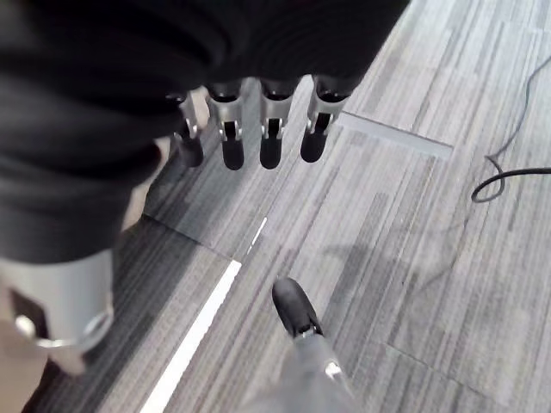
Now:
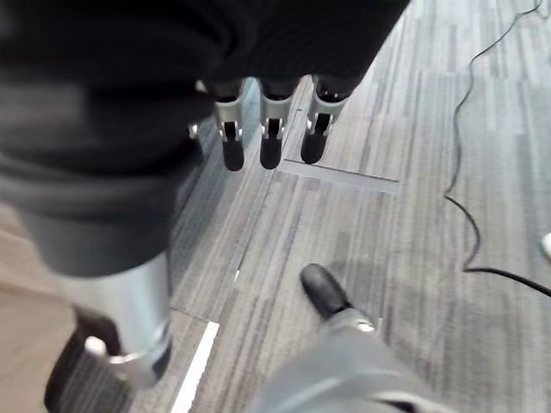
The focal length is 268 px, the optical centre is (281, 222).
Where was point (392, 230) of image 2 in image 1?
moved
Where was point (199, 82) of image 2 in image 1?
on the gripper
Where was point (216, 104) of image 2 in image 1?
on the gripper
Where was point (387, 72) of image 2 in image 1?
on the gripper
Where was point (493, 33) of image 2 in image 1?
out of view
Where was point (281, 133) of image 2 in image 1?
on the gripper
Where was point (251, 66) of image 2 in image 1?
on the gripper
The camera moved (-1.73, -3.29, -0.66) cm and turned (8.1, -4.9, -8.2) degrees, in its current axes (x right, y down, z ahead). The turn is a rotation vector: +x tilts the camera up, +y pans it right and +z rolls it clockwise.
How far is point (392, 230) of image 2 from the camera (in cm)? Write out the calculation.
Match in image 1: it moved, so can't triangulate
Depth by eye ≈ 11.0 cm
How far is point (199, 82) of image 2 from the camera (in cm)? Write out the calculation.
Match in image 1: it moves with the camera, so can't triangulate
Depth by eye ≈ 9.6 cm
